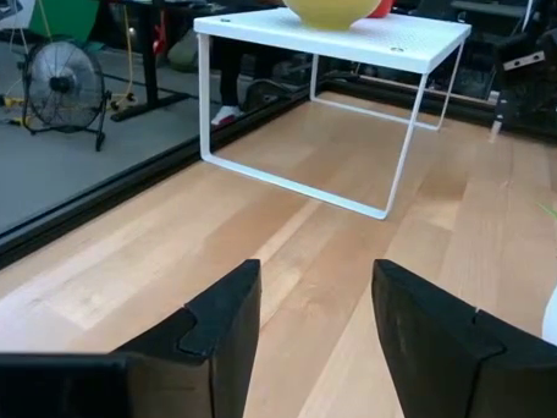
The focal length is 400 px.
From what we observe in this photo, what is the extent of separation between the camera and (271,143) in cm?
53.7

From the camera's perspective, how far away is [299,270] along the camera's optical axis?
0.33 m

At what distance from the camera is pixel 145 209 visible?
38.0cm

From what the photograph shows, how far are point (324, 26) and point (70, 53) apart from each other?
256.8 cm

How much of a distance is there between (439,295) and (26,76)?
3071 mm

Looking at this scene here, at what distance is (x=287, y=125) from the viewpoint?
599 millimetres

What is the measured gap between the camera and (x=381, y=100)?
0.73 meters

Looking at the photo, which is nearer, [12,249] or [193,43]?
[12,249]

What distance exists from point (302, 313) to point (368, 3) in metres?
0.29

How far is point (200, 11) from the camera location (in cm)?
226.4

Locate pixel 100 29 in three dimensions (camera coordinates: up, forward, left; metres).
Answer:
(2.026, 4.466, 2.012)

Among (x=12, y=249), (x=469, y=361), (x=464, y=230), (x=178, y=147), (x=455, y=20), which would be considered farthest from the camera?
(x=455, y=20)

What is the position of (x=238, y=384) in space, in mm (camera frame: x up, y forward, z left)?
(-32, 73, 7)

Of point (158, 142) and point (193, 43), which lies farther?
point (193, 43)

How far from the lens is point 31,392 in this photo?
0.04 metres

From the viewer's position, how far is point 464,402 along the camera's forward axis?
6.2 cm

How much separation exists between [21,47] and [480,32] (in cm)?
500.4

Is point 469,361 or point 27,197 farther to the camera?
point 27,197

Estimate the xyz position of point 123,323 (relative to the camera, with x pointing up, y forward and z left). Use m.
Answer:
(-0.078, 0.270, 0.106)

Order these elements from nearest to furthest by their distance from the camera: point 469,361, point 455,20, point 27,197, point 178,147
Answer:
point 469,361
point 178,147
point 455,20
point 27,197

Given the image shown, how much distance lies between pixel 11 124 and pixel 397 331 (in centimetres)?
331.7

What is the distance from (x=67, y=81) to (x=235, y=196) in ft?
8.47

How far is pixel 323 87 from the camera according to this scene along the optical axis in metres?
0.77
